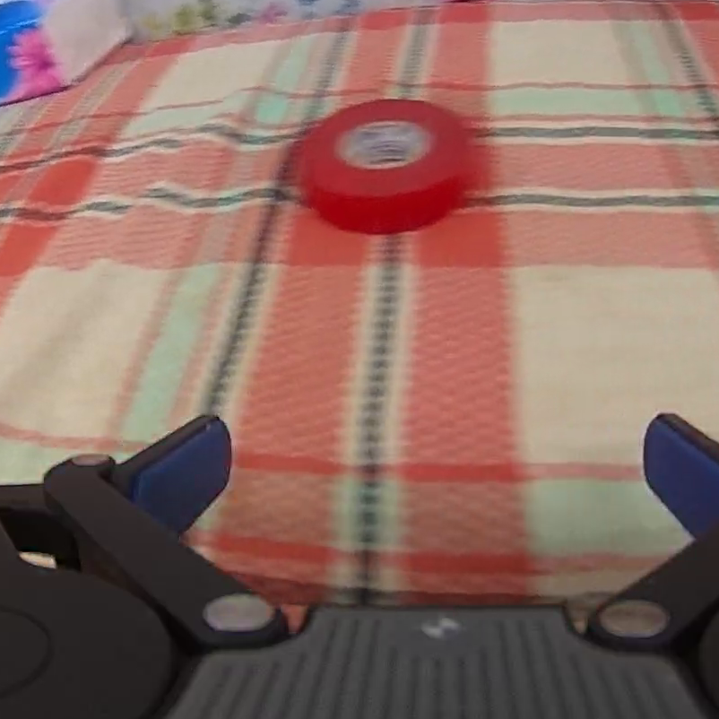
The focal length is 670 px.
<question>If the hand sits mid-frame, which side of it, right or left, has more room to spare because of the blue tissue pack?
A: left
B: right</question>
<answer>B</answer>
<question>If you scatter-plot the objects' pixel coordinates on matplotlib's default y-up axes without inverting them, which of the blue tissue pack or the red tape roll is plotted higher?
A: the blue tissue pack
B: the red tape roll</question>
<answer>B</answer>
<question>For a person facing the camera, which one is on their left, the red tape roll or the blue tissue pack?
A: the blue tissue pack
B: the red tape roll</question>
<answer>B</answer>
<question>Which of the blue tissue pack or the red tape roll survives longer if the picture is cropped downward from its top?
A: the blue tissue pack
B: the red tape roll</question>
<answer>B</answer>
